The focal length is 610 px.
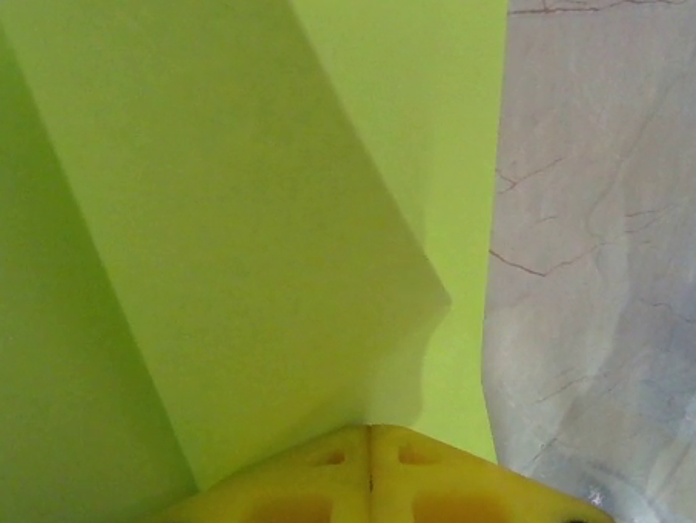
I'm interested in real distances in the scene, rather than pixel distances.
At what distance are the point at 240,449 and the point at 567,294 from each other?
84mm

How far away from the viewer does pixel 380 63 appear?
2.92 inches

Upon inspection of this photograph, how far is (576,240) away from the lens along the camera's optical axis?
12.7 cm

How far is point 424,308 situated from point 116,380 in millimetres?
48

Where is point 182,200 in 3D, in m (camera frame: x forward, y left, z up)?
(0.061, 0.017, 0.006)

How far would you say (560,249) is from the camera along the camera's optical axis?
123 mm

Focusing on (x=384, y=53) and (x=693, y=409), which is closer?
(x=384, y=53)

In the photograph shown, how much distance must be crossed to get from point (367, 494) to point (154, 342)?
30 millimetres

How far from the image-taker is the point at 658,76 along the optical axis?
0.433ft

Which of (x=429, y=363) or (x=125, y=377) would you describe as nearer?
(x=125, y=377)

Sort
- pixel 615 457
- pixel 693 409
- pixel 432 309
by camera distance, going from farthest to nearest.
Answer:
pixel 693 409
pixel 615 457
pixel 432 309

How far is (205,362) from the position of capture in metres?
0.069

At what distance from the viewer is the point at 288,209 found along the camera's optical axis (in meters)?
0.070

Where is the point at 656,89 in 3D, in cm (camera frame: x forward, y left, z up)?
(13.3, -7.1, 3.9)

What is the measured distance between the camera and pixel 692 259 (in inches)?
7.27

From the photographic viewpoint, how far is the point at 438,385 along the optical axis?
104 millimetres

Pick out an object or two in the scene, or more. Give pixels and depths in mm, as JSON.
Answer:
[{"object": "paper plane", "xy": [189, 245], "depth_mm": 63}]

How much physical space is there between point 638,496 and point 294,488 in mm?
188
